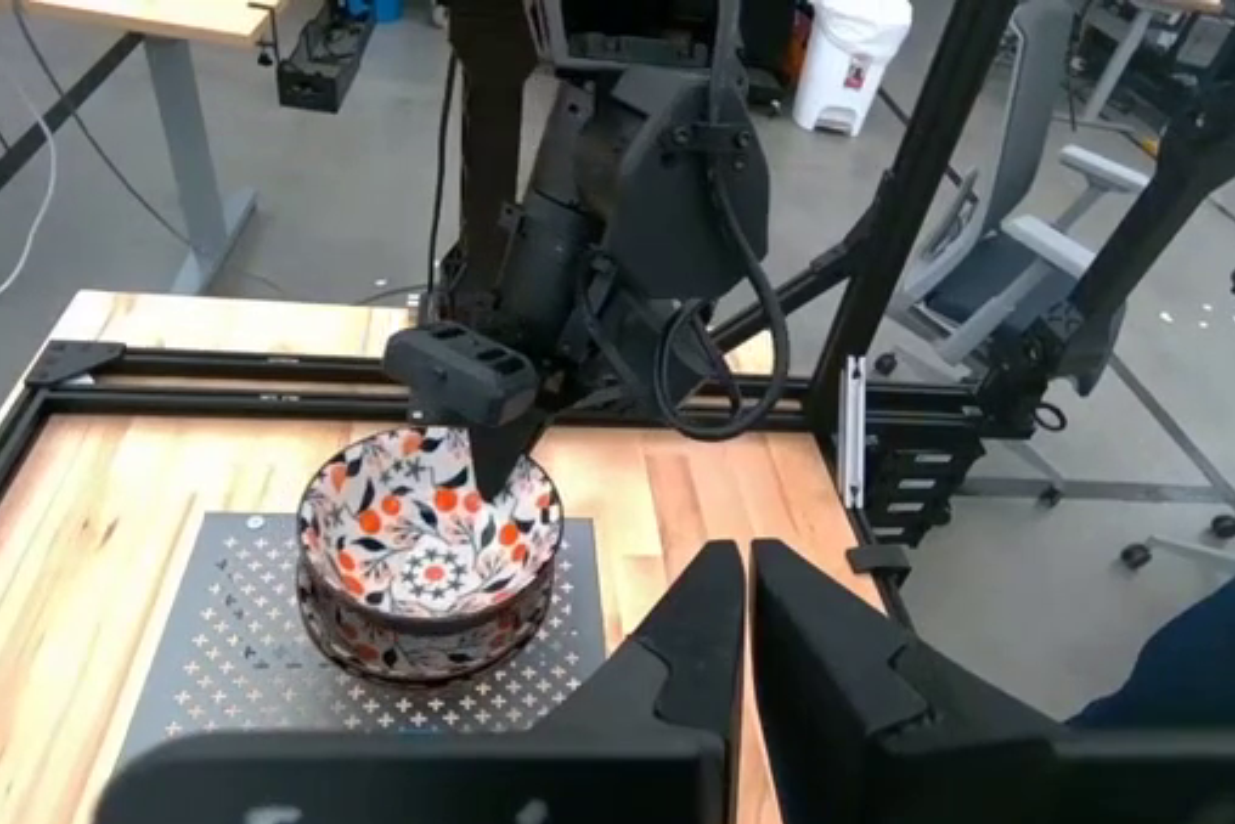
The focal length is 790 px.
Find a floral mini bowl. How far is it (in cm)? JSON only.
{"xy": [424, 569], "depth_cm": 42.8}
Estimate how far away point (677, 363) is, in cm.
35.9
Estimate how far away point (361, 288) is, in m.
2.301
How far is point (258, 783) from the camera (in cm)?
3.5
